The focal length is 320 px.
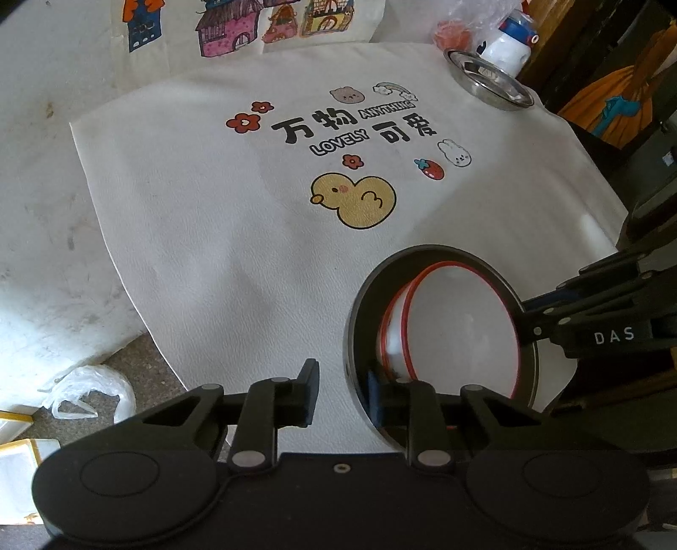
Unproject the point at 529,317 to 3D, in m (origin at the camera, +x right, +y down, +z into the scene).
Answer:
(0.115, 0.016, 0.168)

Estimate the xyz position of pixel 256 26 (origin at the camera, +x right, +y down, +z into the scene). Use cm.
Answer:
(-10.2, -32.0, 26.9)

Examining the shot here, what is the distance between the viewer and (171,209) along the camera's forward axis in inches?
8.02

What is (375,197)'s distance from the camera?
253 millimetres

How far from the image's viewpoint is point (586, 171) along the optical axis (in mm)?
413

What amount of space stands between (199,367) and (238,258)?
0.076 metres

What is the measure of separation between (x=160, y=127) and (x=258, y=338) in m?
0.220

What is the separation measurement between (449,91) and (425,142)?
0.167 m

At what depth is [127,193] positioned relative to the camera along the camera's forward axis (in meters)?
0.199

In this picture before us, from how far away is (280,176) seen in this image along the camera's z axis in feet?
0.780

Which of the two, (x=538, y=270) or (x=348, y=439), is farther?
(x=538, y=270)

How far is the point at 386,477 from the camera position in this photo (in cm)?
5.5

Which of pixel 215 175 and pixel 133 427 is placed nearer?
pixel 133 427

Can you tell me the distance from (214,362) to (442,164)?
277 mm

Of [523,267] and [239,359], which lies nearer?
[239,359]

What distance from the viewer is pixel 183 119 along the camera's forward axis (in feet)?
0.782

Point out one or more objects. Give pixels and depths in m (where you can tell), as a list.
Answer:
- counter [37,177]
- white mat [212,203]: 0.214 m
- small white bottle [509,45]: 0.390 m
- steel dish [486,79]: 0.414 m
- printed yellow duck [354,201]: 0.246 m
- plate [360,321]: 0.145 m

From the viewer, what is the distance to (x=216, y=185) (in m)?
0.221
